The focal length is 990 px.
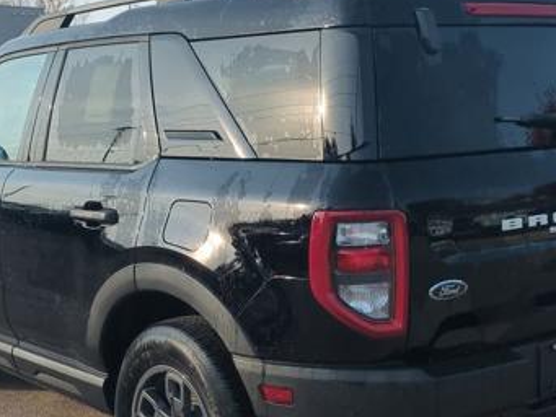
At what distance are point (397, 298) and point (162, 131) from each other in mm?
1223

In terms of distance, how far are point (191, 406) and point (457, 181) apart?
126cm

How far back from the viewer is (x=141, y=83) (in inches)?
154

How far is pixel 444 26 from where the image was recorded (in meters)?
3.36

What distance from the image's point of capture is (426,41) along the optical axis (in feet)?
10.7

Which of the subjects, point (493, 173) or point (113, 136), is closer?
point (493, 173)

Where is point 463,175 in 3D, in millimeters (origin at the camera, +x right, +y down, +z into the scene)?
(602, -108, 3221)

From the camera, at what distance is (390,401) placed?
3.03 metres

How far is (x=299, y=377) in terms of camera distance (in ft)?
10.2

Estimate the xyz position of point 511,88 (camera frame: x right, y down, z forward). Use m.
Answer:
(0.82, -0.42, 3.51)

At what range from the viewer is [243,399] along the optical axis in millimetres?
3359

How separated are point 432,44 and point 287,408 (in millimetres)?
1276

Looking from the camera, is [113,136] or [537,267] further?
[113,136]

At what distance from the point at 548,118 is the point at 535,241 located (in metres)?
0.51

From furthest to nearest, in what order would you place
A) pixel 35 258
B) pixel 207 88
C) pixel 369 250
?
pixel 35 258 → pixel 207 88 → pixel 369 250

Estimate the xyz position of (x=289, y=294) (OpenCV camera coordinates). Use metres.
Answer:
(0.04, 0.27, 3.11)

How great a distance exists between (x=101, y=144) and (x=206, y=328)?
998 mm

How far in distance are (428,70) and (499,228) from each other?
1.87ft

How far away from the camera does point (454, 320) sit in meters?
3.16

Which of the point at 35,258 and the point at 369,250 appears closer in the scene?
the point at 369,250

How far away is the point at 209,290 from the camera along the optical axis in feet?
11.0

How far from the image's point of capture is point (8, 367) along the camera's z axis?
457cm

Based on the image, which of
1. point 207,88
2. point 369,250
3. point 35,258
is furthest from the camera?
point 35,258
